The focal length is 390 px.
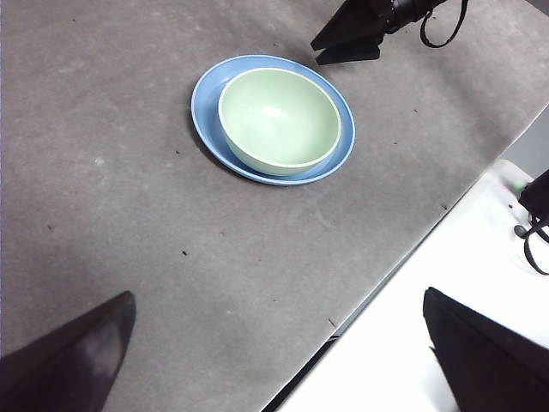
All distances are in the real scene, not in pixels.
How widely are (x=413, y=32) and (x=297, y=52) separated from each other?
236mm

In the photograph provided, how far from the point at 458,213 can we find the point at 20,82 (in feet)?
1.765

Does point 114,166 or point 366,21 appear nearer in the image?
point 114,166

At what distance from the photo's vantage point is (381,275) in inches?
16.43

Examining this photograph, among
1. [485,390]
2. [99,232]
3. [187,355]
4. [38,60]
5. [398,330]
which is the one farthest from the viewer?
[38,60]

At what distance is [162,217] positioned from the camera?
39.2 cm

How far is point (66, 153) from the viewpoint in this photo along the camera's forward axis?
0.404 m

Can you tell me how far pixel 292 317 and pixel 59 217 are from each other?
0.240 m

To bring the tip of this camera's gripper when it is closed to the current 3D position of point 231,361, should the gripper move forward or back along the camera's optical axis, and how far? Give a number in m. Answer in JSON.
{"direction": "forward", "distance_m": 0.217}

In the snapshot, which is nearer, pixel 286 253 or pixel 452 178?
pixel 286 253

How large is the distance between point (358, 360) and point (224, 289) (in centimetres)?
14.4

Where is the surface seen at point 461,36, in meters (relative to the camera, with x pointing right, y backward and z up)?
(0.323, -0.699, 0.304)

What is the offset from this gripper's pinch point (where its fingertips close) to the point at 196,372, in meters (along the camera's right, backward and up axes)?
(-0.073, -0.207, -0.110)

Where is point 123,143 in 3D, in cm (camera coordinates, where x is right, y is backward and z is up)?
(-17.1, -42.5, 6.8)

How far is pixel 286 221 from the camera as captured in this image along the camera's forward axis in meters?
0.425

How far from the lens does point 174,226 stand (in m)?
0.390

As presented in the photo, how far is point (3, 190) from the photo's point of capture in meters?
0.369

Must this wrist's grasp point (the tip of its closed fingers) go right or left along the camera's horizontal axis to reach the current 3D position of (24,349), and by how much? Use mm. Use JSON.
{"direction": "left", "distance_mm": 58}

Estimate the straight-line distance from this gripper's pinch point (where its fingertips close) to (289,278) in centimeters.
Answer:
27.2

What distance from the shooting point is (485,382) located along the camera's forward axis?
0.294 feet

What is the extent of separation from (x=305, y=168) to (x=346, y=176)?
0.239ft

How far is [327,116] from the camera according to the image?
0.478 m

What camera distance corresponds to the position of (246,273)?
1.258 ft

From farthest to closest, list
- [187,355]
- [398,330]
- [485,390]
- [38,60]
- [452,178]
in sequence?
[452,178] → [38,60] → [398,330] → [187,355] → [485,390]

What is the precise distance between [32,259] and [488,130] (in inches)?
23.77

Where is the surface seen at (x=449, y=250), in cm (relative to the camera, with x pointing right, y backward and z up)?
(20.0, -46.2, -5.2)

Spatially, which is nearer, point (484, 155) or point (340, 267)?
point (340, 267)
